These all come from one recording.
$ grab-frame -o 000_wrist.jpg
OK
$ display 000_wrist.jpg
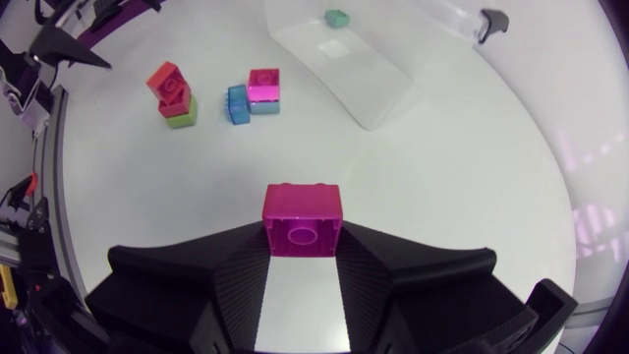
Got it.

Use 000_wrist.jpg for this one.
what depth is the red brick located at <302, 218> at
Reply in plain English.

Roughly 0.089 metres from the viewpoint.

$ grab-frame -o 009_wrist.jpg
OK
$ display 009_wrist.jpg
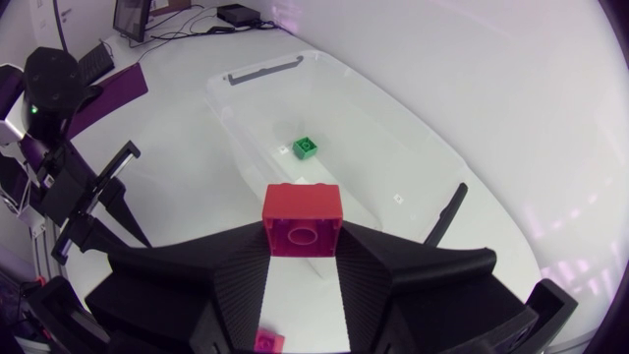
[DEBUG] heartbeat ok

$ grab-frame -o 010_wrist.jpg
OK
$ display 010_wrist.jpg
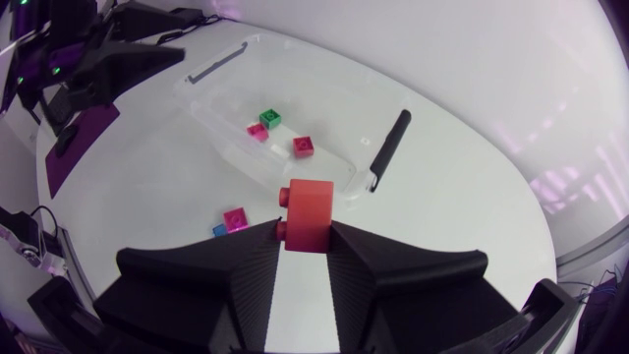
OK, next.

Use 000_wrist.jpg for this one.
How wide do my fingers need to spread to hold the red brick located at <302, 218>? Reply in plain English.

My estimate is 0.033 metres.

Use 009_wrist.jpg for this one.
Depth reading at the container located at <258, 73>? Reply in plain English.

The depth is 0.273 metres.

